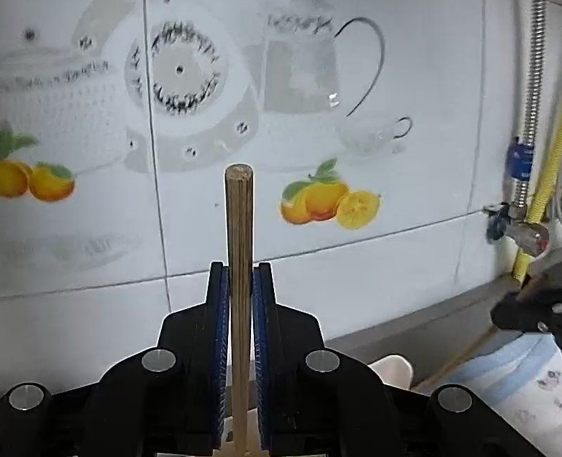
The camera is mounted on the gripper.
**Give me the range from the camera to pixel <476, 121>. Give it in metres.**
0.412 metres

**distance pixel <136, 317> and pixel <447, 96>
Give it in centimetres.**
35.2 centimetres

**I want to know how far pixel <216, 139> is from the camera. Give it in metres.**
0.313 metres

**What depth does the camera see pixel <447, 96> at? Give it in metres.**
0.384 metres

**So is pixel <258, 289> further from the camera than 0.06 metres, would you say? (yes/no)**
yes

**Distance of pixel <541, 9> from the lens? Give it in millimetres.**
331 millimetres

